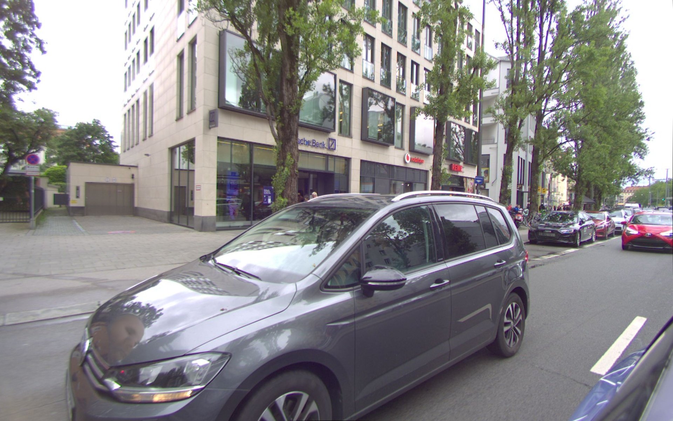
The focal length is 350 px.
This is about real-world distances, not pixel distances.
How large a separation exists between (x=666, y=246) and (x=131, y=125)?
32.4 m

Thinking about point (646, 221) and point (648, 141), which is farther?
point (648, 141)

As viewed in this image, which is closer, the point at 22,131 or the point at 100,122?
the point at 22,131

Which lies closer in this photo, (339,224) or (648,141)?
(339,224)

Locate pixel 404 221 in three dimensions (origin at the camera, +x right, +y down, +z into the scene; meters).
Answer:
(0.66, 0.14, 3.20)

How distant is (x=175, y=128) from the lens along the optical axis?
17.5m

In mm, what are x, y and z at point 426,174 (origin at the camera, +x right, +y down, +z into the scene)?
(7593, -2433, 27911)

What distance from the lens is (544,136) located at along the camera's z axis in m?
25.2

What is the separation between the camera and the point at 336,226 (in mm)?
3991

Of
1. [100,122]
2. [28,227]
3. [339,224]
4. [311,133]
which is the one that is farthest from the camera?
[100,122]

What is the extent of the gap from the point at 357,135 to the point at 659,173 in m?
63.7

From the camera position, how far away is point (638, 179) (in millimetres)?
59295

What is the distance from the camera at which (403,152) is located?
25108 mm

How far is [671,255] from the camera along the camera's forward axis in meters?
11.3

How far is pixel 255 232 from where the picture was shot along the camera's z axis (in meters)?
3.39

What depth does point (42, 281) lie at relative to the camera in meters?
5.86

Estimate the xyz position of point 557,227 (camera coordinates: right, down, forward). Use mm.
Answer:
(9095, 813, 14051)

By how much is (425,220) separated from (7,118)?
3027cm

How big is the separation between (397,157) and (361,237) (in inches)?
853

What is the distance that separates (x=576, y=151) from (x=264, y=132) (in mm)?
36737

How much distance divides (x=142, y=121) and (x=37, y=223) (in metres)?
10.7

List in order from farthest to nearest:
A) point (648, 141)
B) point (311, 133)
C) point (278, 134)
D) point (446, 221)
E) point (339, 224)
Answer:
point (648, 141)
point (311, 133)
point (278, 134)
point (339, 224)
point (446, 221)

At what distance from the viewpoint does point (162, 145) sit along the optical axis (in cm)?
1950
